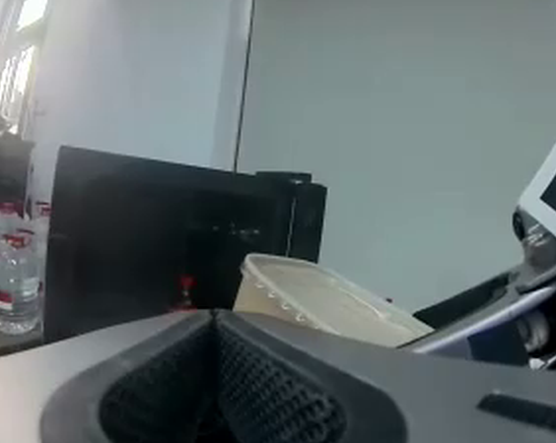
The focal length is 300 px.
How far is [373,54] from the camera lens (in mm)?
1546

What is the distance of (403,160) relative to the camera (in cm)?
155.4

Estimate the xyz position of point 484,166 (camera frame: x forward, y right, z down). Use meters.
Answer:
(1.416, 1.056, -0.241)

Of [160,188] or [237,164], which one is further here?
[237,164]

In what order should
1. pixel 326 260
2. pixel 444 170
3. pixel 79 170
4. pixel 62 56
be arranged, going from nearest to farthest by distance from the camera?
pixel 79 170
pixel 444 170
pixel 326 260
pixel 62 56

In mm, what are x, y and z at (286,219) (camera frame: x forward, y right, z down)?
(548, 16, -3)

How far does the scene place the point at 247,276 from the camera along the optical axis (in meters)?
0.224

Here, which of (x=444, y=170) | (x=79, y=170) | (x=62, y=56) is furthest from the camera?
(x=62, y=56)

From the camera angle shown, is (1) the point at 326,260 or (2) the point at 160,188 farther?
(1) the point at 326,260

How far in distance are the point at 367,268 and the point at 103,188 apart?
1.518 meters

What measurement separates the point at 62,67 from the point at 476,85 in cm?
337.7

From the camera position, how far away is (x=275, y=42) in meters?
1.725

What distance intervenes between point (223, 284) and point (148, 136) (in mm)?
1542

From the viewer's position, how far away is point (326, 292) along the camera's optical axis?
291 millimetres

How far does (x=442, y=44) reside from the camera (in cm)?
141.5

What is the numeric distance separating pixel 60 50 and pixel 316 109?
2.741 meters

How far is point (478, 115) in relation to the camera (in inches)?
55.10

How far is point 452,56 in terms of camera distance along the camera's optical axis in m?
1.406

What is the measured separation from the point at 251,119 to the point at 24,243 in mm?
1538

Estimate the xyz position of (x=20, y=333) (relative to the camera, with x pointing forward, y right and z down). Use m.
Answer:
(1.294, -1.400, 0.714)

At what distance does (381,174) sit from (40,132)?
3098 millimetres

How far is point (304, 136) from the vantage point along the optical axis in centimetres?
171.3

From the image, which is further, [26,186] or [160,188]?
[26,186]
